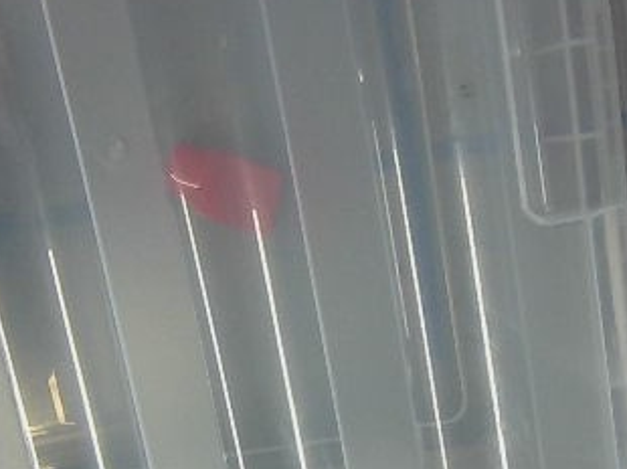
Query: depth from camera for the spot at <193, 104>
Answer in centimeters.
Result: 36.6 cm
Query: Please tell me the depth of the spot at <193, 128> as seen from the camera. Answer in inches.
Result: 14.4 in
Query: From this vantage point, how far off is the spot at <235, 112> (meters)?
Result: 0.364 m
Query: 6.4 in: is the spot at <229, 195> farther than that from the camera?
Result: yes
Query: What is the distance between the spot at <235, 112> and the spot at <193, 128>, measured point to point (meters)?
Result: 0.017 m
